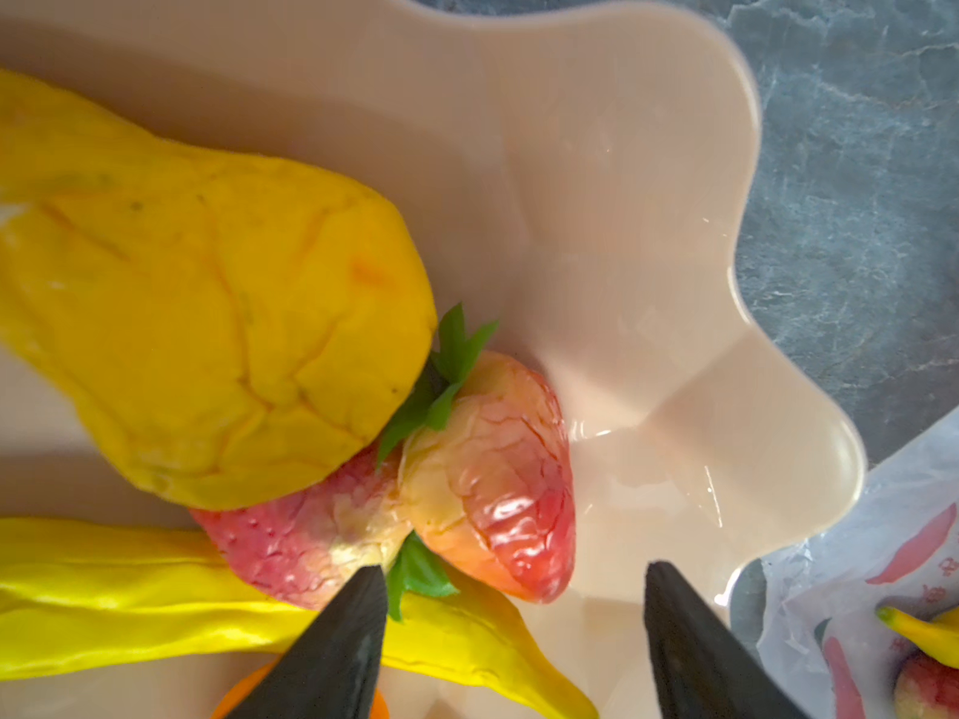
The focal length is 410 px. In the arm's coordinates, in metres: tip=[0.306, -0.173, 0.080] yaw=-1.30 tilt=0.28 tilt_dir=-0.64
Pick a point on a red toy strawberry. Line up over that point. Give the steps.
Red toy strawberry: pixel (498, 479)
Going straight down, the gripper lands at: (500, 579)
Offset right in the image ~ -0.001 m
Offset up in the image ~ 0.024 m
Image right, in the arm's axes = (cos(yaw), sin(yaw)) = (cos(-1.30), sin(-1.30)) = (0.267, -0.964)
Image up, in the arm's axes = (-sin(yaw), cos(yaw)) = (0.964, 0.267)
Move = offset right * image right + offset up * image up = -0.001 * (0.267, -0.964) + 0.024 * (0.964, 0.267) = (0.023, 0.007) m
Goal = tip + move = (0.306, -0.173) + (0.023, 0.007) = (0.329, -0.166) m
Distance to move = sqrt(0.023**2 + 0.007**2) = 0.024 m
Lined up before the move (within 0.02 m)? 0.024 >= 0.02, so no
